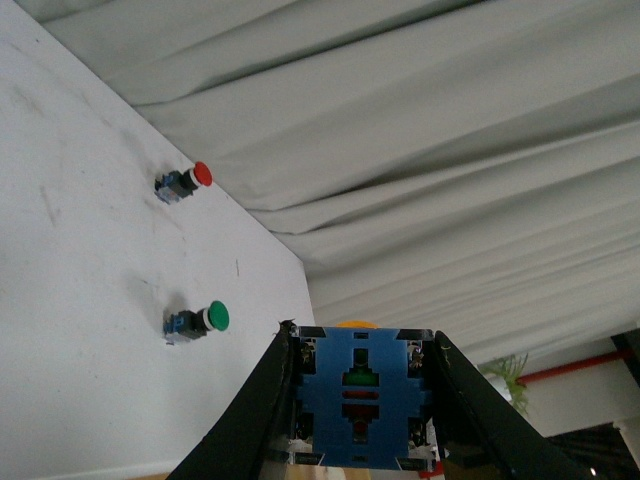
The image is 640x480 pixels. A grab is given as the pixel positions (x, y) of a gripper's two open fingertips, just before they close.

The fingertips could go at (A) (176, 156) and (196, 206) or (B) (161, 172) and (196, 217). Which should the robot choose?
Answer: A

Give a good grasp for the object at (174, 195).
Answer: [[176, 162], [196, 199]]

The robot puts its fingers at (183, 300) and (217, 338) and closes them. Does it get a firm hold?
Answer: Yes

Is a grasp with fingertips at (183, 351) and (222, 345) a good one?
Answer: No

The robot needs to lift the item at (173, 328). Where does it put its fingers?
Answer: [[192, 299], [206, 345]]

